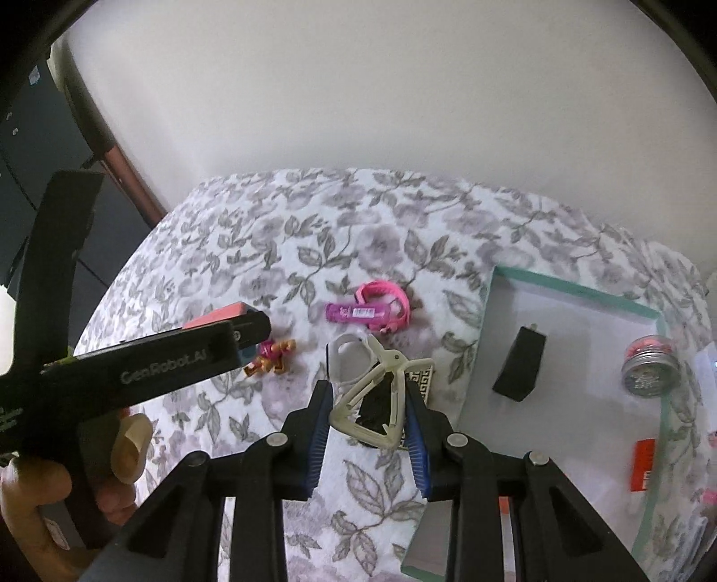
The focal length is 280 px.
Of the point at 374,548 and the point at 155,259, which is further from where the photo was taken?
the point at 155,259

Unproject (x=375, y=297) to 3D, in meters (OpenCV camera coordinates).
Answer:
(0.014, -0.020, 0.305)

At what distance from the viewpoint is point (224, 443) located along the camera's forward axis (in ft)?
0.819

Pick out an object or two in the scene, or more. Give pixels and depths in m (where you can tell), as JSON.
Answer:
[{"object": "glitter tin", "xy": [650, 365]}, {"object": "black charger", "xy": [520, 365], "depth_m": 0.188}, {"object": "purple tube", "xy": [356, 312], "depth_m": 0.270}, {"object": "green-rimmed tray", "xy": [578, 293], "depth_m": 0.226}]

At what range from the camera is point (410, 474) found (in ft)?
0.668

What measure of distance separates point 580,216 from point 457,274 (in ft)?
0.798

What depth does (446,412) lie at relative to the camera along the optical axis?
0.737ft

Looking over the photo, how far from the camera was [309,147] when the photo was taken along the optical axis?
487mm

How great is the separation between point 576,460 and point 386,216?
1.229ft

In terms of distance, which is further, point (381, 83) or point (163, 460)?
point (381, 83)

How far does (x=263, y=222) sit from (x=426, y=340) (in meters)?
0.351

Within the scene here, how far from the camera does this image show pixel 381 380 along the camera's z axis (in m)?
0.128

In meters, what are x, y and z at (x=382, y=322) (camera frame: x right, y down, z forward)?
(0.017, 0.006, 0.254)

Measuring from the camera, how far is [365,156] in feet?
1.487

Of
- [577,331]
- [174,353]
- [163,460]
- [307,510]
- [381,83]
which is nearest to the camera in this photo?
[174,353]

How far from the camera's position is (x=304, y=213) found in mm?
426

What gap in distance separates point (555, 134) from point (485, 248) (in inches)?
8.70

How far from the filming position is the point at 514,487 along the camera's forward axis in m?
0.060
